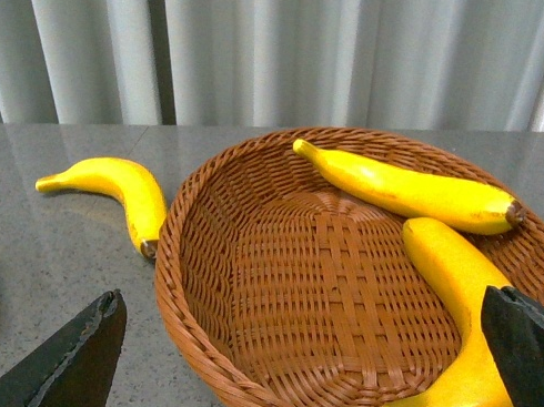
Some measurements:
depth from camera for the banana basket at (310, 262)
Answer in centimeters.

The banana basket at (310, 262) sits about 34.7 centimeters away.

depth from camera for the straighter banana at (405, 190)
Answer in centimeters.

The straighter banana at (405, 190) sits about 36.7 centimeters away.

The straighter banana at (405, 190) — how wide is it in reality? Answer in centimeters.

4.0 centimeters wide.

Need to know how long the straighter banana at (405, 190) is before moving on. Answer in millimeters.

My estimate is 178 millimeters.

